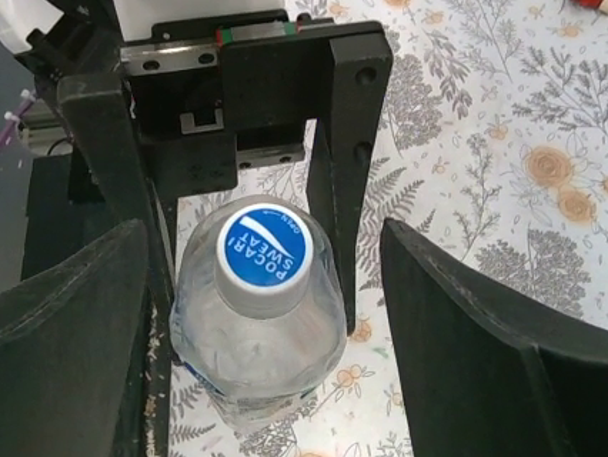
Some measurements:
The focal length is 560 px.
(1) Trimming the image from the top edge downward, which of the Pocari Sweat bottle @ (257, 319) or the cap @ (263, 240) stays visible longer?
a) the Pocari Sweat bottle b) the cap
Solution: a
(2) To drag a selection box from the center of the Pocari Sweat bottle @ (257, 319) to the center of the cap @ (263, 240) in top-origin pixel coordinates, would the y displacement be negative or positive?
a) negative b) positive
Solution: a
